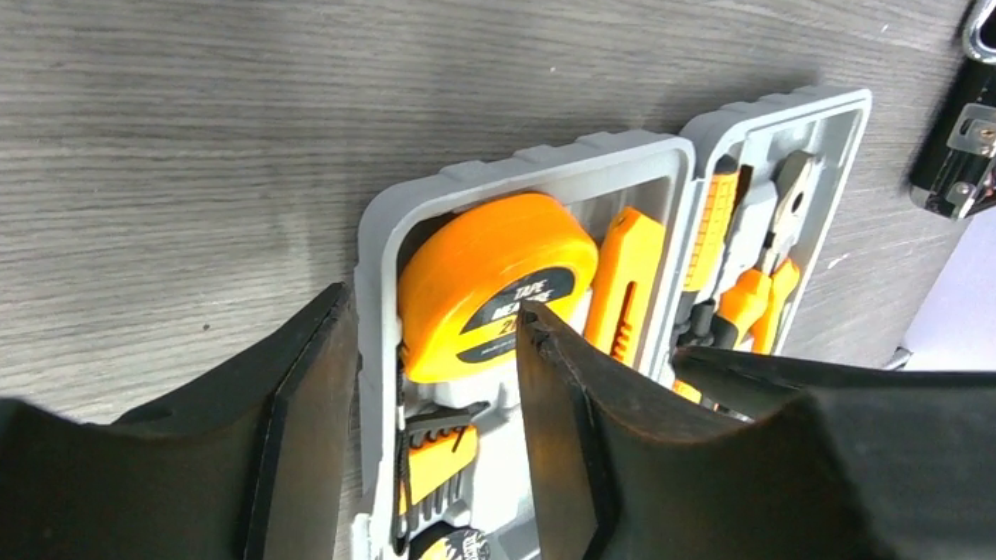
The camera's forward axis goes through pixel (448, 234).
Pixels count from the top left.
1. Could you estimate how far the tool kit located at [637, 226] is from the gripper's fingertips in each direction? Please give signed x, y, z in mm, where the axes are x right, y up, z backward.
(66, 21, -54)
2. The tape measure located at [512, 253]'s position minus the fingertip position, in camera axes x right, y up, z backward, units of mm: what is it?
(19, 14, -4)
3. so where's the small latch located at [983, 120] relative to the camera? x, y, z please, in mm, axes x right, y up, z backward.
(322, 69, -364)
